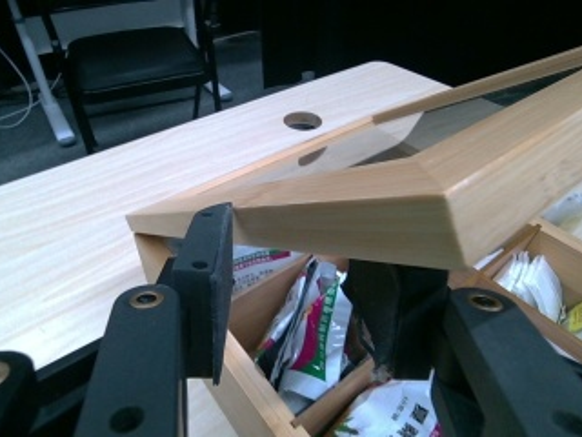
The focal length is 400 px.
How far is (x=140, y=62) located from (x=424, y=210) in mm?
1251

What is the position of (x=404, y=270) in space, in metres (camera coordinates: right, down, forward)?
(0.022, 0.010, 0.079)

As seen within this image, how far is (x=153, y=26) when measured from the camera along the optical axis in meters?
1.470

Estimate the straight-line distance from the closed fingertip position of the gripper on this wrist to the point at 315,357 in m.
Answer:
0.109

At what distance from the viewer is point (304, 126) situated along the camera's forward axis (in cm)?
53.0

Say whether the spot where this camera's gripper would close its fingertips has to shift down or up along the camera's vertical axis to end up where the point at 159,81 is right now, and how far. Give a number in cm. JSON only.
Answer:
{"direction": "up", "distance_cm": 40.7}

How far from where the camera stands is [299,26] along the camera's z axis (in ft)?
5.268

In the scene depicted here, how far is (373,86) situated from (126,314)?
0.597 meters

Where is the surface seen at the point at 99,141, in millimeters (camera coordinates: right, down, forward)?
(-792, -319, 1567)

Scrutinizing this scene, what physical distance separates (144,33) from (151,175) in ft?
3.667

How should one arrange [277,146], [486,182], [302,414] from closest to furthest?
[486,182], [302,414], [277,146]

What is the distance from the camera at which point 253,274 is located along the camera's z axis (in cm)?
23.3

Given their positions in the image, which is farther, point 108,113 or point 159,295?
point 108,113

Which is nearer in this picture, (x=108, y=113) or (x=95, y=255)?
(x=95, y=255)

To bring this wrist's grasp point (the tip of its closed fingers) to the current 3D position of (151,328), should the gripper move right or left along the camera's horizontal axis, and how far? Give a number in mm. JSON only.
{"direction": "left", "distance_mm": 23}

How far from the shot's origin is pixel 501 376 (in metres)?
0.055

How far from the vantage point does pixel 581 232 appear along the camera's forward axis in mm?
380

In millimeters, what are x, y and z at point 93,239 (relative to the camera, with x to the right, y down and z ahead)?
(-176, 19, 339)

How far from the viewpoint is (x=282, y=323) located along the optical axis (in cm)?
20.4

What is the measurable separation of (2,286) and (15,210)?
9.8cm

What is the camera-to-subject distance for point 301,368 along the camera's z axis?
194 millimetres

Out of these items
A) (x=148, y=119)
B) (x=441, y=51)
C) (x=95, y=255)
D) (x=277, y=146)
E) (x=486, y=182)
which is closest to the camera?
(x=486, y=182)

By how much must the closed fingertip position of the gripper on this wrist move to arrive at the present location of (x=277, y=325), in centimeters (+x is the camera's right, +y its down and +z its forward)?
(-0.8, 4.8, 9.0)

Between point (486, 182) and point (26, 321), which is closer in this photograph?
point (486, 182)

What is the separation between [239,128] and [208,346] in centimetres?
44.4

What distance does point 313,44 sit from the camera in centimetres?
168.2

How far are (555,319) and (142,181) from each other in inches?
14.42
